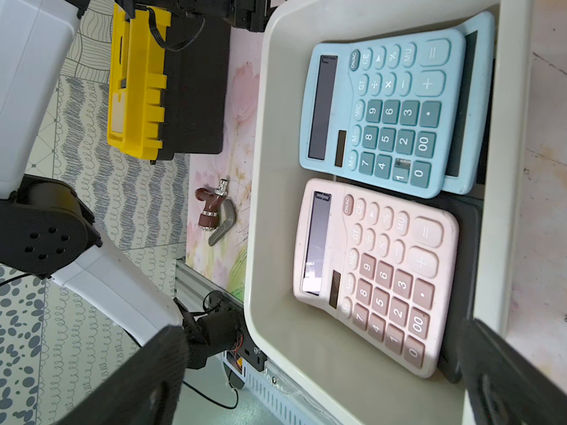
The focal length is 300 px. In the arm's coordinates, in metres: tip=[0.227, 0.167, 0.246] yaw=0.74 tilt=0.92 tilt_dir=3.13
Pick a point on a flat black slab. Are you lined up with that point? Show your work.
Flat black slab: at (467, 277)
Where the gripper would land if lowered straight down: (475, 269)
Offset right in the image ≈ -0.005 m
Offset up in the image ≈ -0.006 m
Image right, in the arm's axes = (cos(yaw), sin(yaw)) = (cos(0.74), sin(0.74)) = (0.738, 0.674)
Image up, in the arm's axes = (-sin(yaw), cos(yaw)) = (-0.674, 0.738)
Move = offset right * image right + offset up * image up = -0.005 * (0.738, 0.674) + (-0.006) * (-0.674, 0.738) = (0.000, -0.008) m
Goal = tip + move = (0.227, 0.167) + (0.000, -0.008) = (0.227, 0.159) m
Distance to move = sqrt(0.000^2 + (-0.008)^2) = 0.008 m
Lined up (within 0.02 m)? 0.008 < 0.02, so yes
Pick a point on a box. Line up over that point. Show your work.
Box: at (275, 219)
Where the gripper would land if lowered straight down: (475, 269)
Offset right in the image ≈ -0.172 m
Offset up in the image ≈ 0.027 m
Image right, in the arm's axes = (cos(yaw), sin(yaw)) = (cos(0.74), sin(0.74)) = (0.738, 0.674)
Image up, in the arm's axes = (-sin(yaw), cos(yaw)) = (-0.674, 0.738)
Move = offset right * image right + offset up * image up = -0.172 * (0.738, 0.674) + 0.027 * (-0.674, 0.738) = (-0.145, -0.096) m
Goal = tip + move = (0.227, 0.167) + (-0.145, -0.096) = (0.082, 0.071) m
Distance to move = sqrt((-0.145)^2 + (-0.096)^2) = 0.174 m
Lined up before the move (within 0.02 m)? 0.174 >= 0.02, so no
